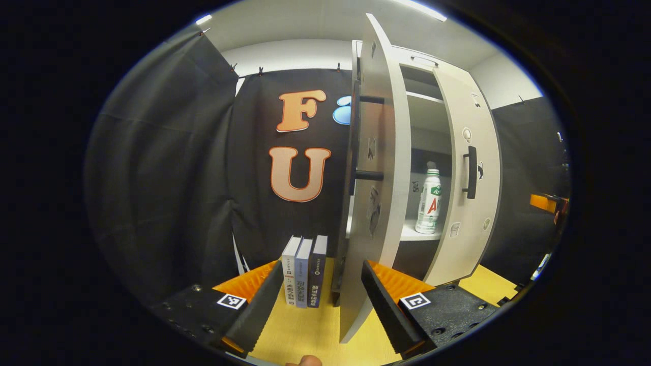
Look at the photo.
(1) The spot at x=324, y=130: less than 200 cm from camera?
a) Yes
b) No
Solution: a
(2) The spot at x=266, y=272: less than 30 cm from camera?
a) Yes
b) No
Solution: a
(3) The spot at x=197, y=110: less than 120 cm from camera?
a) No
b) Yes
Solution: b
